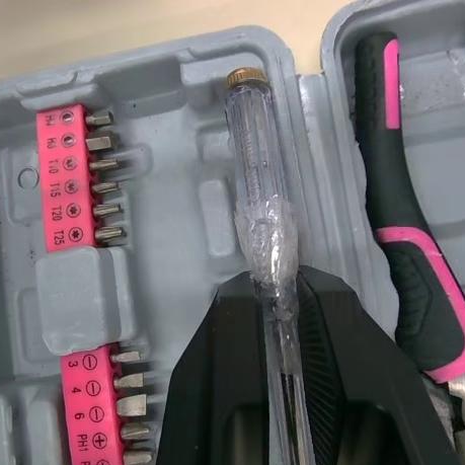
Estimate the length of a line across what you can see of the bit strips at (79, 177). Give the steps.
Real size ~ 4.6 cm
Edges: (73, 106), (85, 244)
Apparent size = sqrt((85 - 73)**2 + (244 - 106)**2) = 139 px
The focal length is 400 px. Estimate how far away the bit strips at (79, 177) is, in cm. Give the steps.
Distance = focal length * real size / apparent size = 400 * 4.6 / 139 = 13.2 cm
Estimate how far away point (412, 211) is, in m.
0.114
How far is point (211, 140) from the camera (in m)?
0.129
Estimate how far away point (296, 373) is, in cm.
9.3
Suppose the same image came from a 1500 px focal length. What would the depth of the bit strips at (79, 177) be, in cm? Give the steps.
Distance = focal length * real size / apparent size = 1500 * 4.6 / 139 = 49.6 cm
